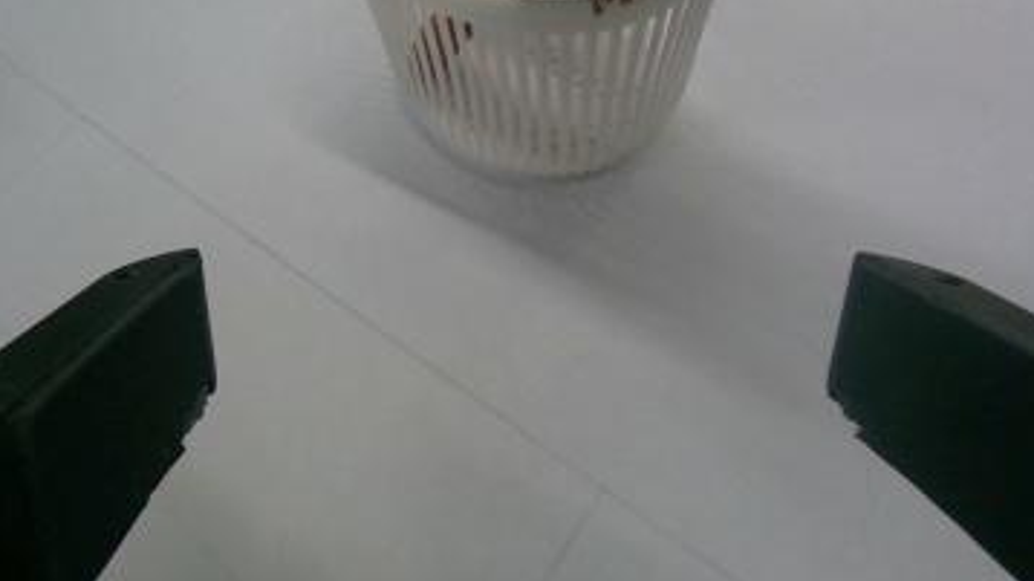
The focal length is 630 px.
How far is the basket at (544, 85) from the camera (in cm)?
22.5
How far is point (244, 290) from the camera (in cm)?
25.5
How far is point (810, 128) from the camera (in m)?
0.26
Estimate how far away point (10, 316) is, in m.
0.27
